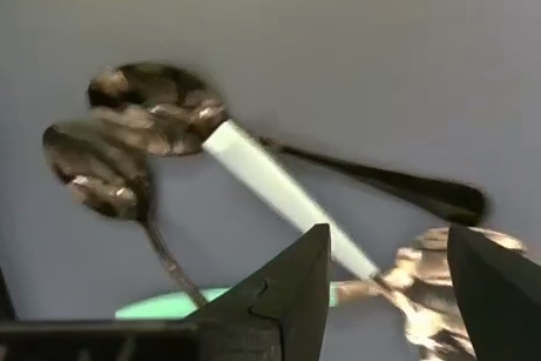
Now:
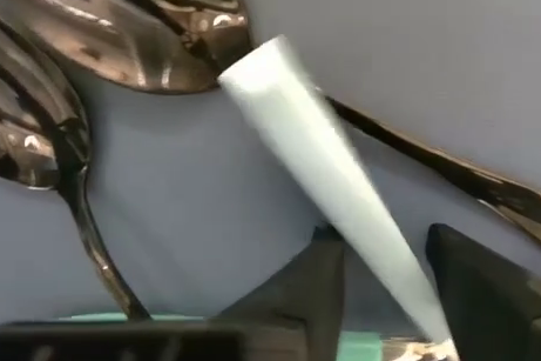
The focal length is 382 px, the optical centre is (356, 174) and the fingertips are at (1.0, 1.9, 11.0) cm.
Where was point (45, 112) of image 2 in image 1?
[126, 175]
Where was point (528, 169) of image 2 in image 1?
[415, 163]
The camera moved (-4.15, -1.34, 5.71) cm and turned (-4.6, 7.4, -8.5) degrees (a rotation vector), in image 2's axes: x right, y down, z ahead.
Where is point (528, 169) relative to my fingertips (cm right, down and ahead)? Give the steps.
Match in image 1: (415, 163)
Lens distortion: small
Without the rotation = (415, 163) rotated by (4.6, -7.4, 8.5) degrees = (369, 138)
Disparity in x = 369 - 528 = -159 px
Pixels from centre = 369 - 356 = 13 px
Depth = (focal length × move right - pixels from centre × move ahead) / disparity = (382 × (-4.15) - 13 × 5.71) / (-159) = (-1585.3 - 74.23) / (-159) = -1659.53 / (-159) = 10.4 cm
Right of the camera = (x - centre x) × depth / focal length = (528 - 356) × 10.4 / 382 = 4.7 cm
Down from the camera = (y - centre y) × depth / focal length = (169 - 174) × 10.4 / 382 = -0.1 cm
Offset = (right, down, depth) - fingertips = (4.7, -0.1, 10.4) - (1.0, 1.9, 11.0) = (3.7, -2.0, -0.6) cm
Is that point where the fingertips would close? no
